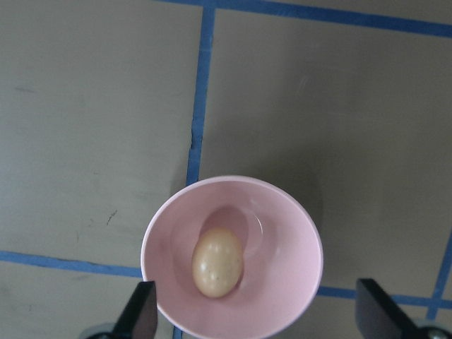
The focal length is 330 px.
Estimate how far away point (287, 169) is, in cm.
28.3
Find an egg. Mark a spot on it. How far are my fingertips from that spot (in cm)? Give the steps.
Where the fingertips would meet: pixel (253, 287), depth: about 16.0 cm
Egg: pixel (217, 259), depth: about 27.1 cm
Forward = object depth - fingertip depth = 27.1 - 16.0 = 11.1 cm
Right of the fingertips: about -2.2 cm
Down from the fingertips: about 1.7 cm
Distance = sqrt(forward^2 + right^2 + down^2) = sqrt(11.1^2 + (-2.2)^2 + 1.7^2) = 11.4 cm
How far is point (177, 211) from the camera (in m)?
0.26
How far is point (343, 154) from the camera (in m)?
0.28
